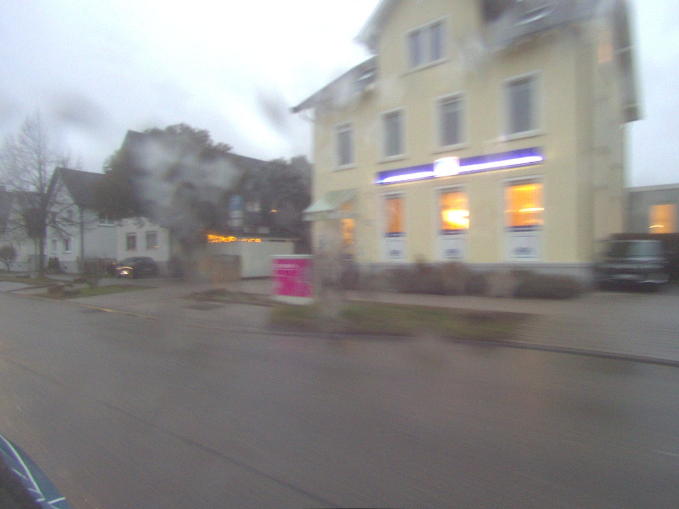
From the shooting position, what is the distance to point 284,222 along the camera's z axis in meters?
28.9

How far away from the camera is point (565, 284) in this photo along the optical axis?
466 inches

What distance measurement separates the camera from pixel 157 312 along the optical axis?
13.2 meters

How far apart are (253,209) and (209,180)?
34.9ft

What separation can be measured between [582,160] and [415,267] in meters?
6.36

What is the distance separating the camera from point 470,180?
51.5 feet

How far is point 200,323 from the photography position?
1085 cm

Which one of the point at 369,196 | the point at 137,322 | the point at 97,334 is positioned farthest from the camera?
the point at 369,196

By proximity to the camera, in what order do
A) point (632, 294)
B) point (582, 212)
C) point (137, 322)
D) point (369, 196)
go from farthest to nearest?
point (369, 196) > point (582, 212) > point (632, 294) > point (137, 322)

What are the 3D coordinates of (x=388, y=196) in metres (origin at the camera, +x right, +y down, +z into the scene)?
(2.15, -2.45, 18.22)

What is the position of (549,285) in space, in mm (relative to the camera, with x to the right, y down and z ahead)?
(6126, 871, 12055)

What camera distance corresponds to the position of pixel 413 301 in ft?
42.6

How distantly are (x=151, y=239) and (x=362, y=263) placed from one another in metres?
20.6

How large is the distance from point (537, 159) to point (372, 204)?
710 centimetres

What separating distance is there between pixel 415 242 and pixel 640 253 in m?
7.71

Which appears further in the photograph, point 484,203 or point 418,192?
point 418,192

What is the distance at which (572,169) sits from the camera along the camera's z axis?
13383 millimetres

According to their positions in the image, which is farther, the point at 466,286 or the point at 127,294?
the point at 127,294

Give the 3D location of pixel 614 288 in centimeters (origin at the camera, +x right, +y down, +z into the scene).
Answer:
(849, 103, 1270)

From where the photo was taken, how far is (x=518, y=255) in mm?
14802

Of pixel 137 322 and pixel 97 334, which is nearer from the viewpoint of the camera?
pixel 97 334

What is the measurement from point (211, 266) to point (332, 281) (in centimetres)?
1739

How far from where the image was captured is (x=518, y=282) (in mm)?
12322
